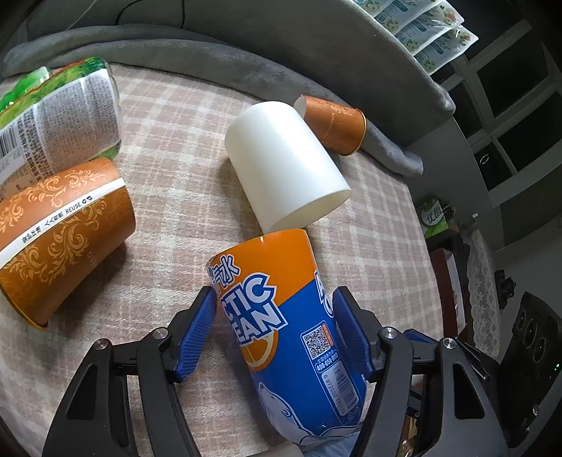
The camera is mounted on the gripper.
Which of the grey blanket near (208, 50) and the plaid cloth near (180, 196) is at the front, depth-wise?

It's the plaid cloth.

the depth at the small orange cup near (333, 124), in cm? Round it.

The camera is 23 centimetres from the small orange cup near (333, 124).

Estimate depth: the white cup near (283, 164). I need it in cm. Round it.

Depth: 13 centimetres.

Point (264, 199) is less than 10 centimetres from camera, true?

No.

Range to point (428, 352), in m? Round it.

It's 0.06 metres away.

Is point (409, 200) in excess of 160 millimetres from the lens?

Yes.

